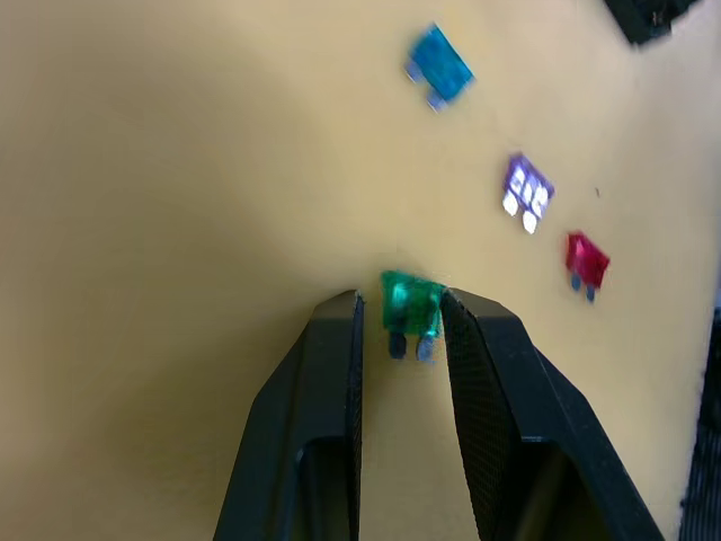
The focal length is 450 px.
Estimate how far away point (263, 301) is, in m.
0.085
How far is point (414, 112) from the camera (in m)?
0.120
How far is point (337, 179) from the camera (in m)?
0.101
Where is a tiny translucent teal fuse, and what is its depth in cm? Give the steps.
Pixel: (434, 62)
Opposite edges: (417, 43), (457, 96)
Size in the image = sqrt((457 - 417)^2 + (96 - 43)^2) = 66 px
Physical size ≈ 1.8 cm
Depth = focal length * physical size / size in the image = 450 * 1.8 / 66 = 12.3 cm
